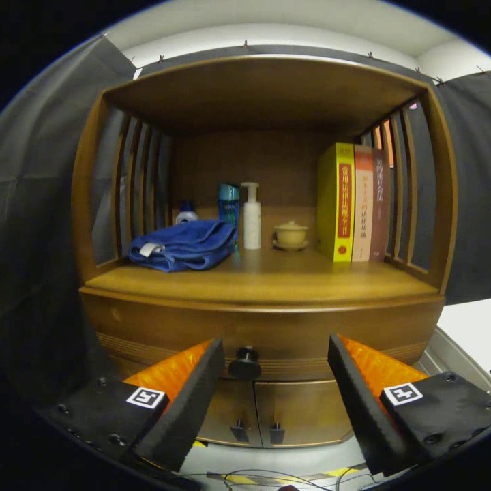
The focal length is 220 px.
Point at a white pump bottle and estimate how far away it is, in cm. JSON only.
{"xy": [251, 217], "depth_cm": 58.3}
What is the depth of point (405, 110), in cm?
32.1
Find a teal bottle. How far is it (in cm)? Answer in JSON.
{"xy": [228, 202], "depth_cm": 55.1}
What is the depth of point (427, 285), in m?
0.301
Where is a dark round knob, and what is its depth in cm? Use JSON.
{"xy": [245, 363], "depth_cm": 25.4}
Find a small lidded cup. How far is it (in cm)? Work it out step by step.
Pixel: (290, 234)
Opposite edges: (272, 235), (307, 235)
Size in the image = 307 - 272 = 35 px
Actual size ≈ 8.9 cm
Distance = focal length · actual size / size in the image = 220 · 8.9 / 35 = 55.9 cm
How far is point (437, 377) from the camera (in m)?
0.063
